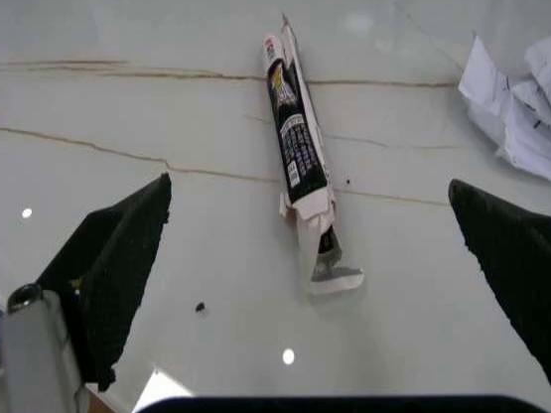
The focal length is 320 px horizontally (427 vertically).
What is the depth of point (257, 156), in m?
0.240
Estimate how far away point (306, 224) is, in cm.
17.5
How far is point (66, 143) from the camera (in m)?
0.266
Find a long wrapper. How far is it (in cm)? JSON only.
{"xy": [308, 198], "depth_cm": 17.9}
